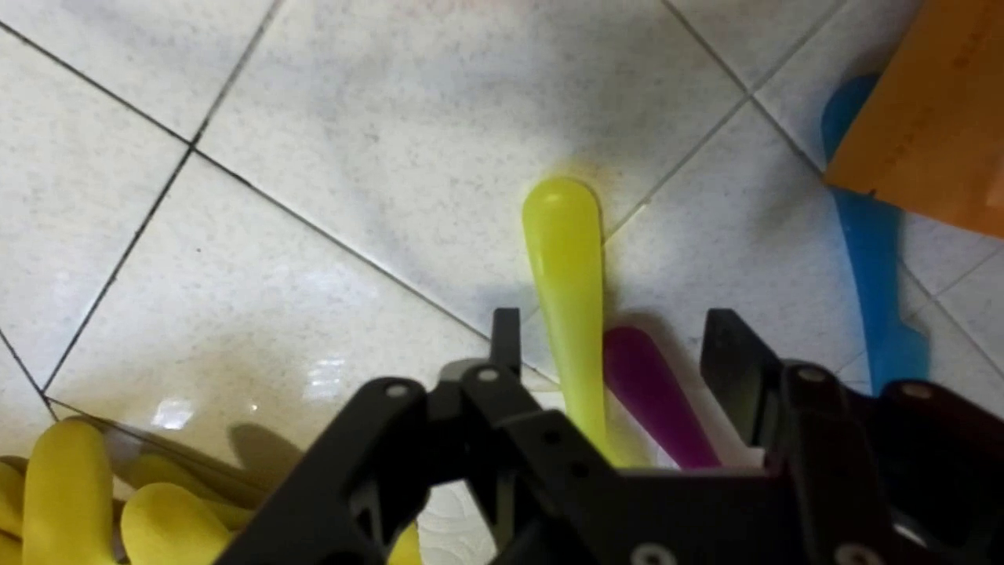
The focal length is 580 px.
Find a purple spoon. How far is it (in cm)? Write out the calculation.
Pixel: (650, 392)
Endpoints: (631, 415), (680, 388)
Size in the image = sqrt((680 - 631)^2 + (415 - 388)^2) = 56 px
True size: about 1.9 cm
Depth = focal length * true size / size in the image = 580 * 1.9 / 56 = 19.7 cm
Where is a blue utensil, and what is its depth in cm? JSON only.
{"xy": [873, 266], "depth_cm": 18.0}
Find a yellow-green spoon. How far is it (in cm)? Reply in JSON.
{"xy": [563, 275], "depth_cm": 17.0}
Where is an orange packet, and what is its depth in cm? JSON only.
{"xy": [933, 118], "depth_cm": 14.8}
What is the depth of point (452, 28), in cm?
14.1
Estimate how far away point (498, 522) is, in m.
0.108
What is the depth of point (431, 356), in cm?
19.1
